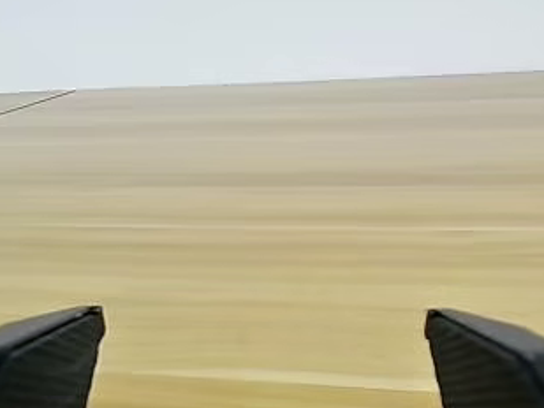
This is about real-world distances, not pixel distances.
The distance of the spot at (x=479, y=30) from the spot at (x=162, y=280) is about 18.6 in.
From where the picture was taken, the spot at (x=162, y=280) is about 9.2 in away.
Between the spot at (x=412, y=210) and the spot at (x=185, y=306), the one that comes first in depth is the spot at (x=185, y=306).
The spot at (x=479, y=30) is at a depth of 22.5 in.
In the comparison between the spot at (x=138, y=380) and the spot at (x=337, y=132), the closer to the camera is the spot at (x=138, y=380).
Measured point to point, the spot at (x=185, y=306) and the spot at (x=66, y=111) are 16.8 in apart.
